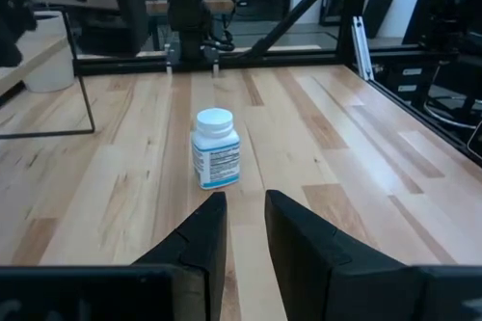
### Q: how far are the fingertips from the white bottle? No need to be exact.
~23cm

